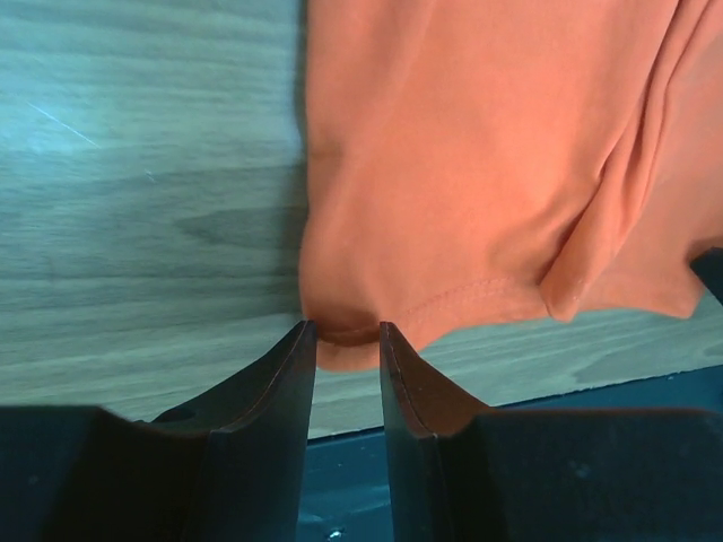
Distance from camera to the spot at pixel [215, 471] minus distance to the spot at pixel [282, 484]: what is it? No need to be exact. Roughly -38 mm.
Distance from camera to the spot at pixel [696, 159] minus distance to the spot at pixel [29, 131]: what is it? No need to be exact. Roughly 72 mm.
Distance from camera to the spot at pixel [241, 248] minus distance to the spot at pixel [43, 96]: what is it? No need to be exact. Roughly 38 mm.
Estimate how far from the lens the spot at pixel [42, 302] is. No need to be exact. Roughly 130 mm.
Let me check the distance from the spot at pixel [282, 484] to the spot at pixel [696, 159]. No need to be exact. Roughly 198 mm.
